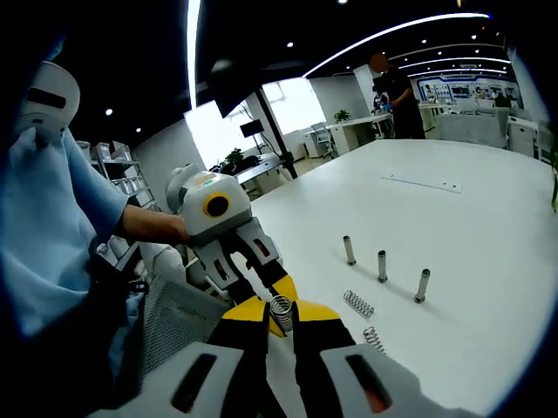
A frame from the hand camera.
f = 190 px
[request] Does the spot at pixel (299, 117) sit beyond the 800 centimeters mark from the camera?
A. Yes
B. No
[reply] B. No
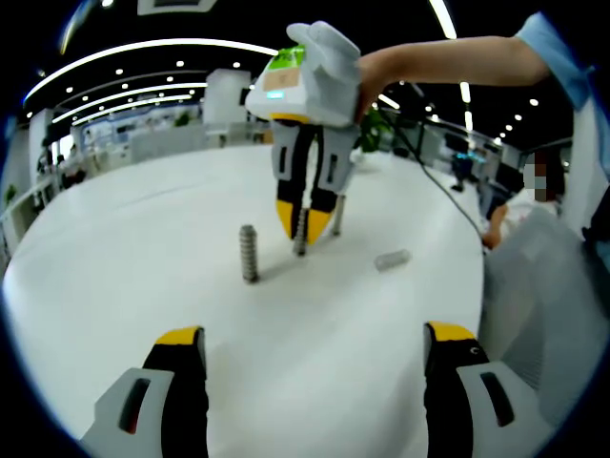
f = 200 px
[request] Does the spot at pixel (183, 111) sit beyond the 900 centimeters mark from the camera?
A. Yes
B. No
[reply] B. No
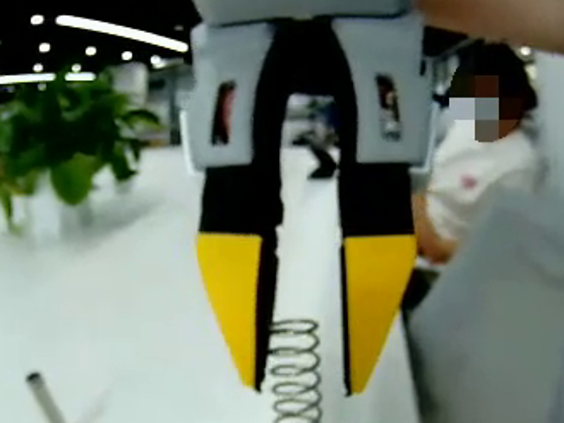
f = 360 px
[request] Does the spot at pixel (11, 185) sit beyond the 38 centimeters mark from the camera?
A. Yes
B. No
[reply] A. Yes
